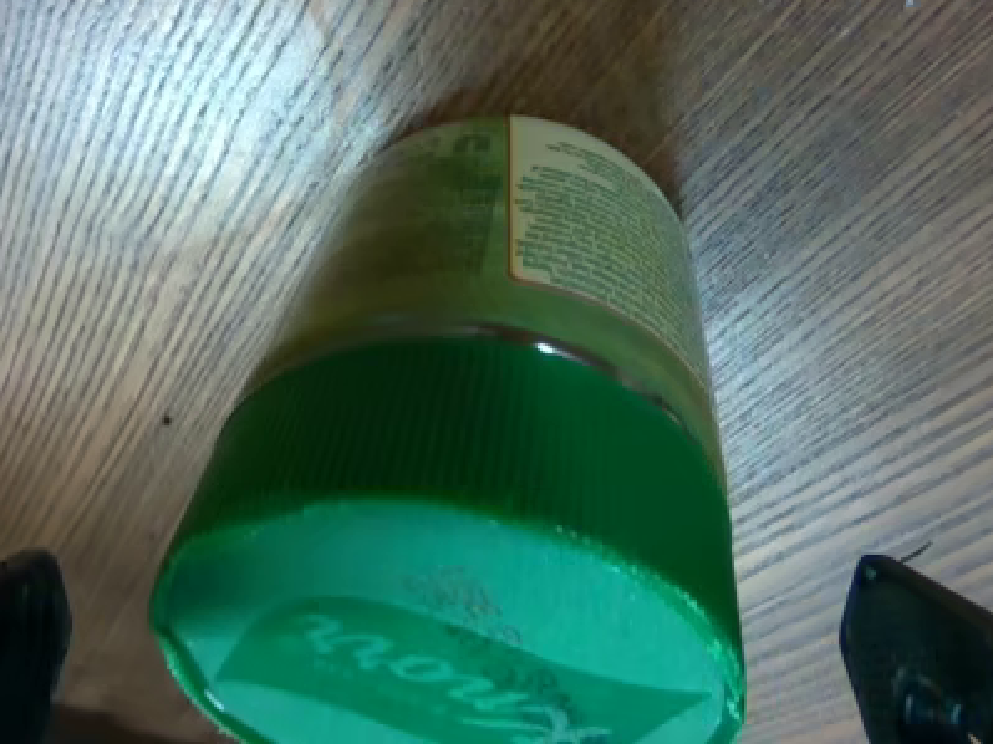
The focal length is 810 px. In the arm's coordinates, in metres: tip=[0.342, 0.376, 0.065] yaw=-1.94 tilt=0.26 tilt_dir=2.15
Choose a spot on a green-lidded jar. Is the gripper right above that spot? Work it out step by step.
Green-lidded jar: pixel (449, 571)
Where the gripper would land: (453, 590)
Gap right in the image: about 0.001 m
Gap up in the image: about 0.019 m
Image right, in the arm's axes = (cos(yaw), sin(yaw)) = (cos(-1.94), sin(-1.94)) = (-0.361, -0.933)
Image up, in the arm's axes = (-sin(yaw), cos(yaw)) = (0.933, -0.361)
Move = gap right * image right + gap up * image up = 0.001 * (-0.361, -0.933) + 0.019 * (0.933, -0.361) = (0.017, -0.008) m
Goal = tip + move = (0.342, 0.376) + (0.017, -0.008) = (0.359, 0.368) m
Distance to move = sqrt(0.017^2 + (-0.008)^2) = 0.019 m
Lined up (within 0.02 m)? 0.019 < 0.02, so yes
